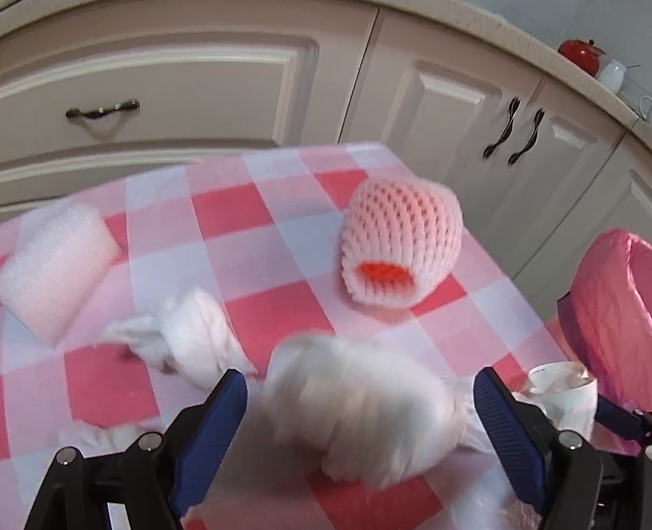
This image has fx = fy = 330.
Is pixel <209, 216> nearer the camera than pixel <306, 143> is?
yes
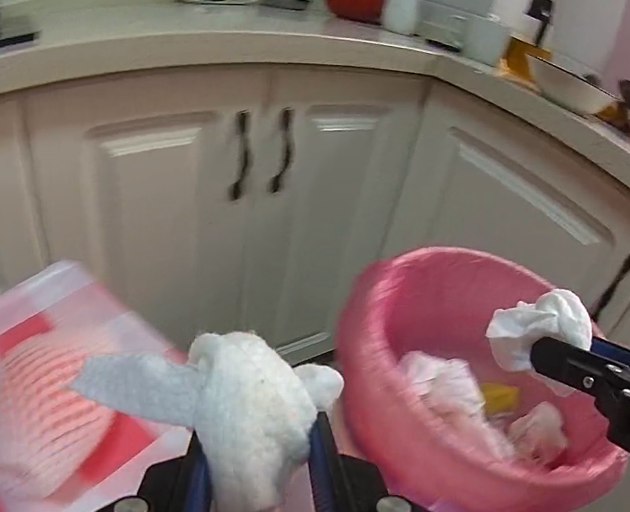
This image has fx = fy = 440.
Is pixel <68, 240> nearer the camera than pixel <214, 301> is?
yes
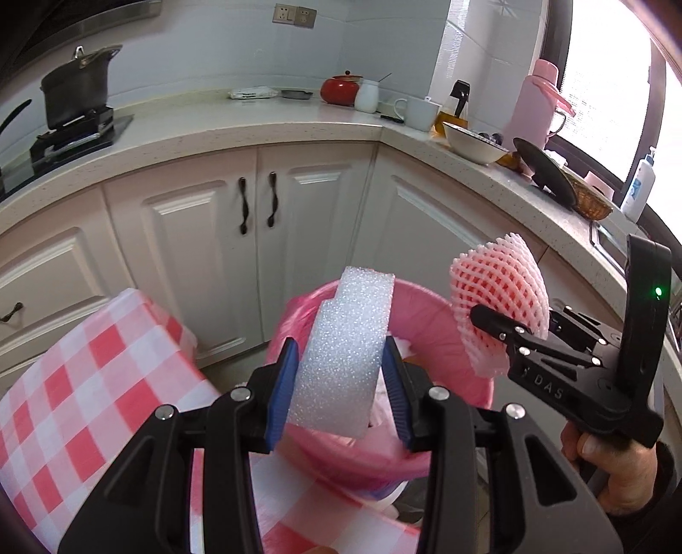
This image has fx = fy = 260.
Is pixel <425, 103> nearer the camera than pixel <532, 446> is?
no
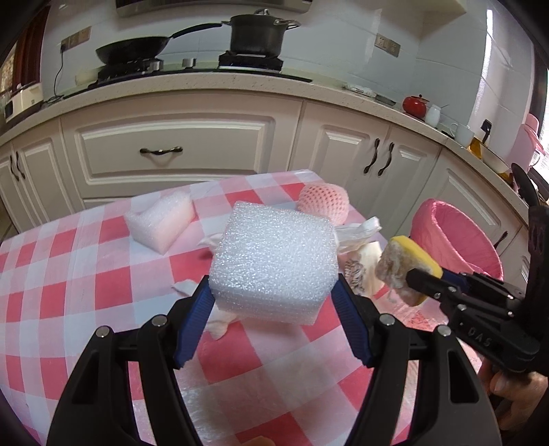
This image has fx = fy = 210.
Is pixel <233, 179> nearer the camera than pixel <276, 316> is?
no
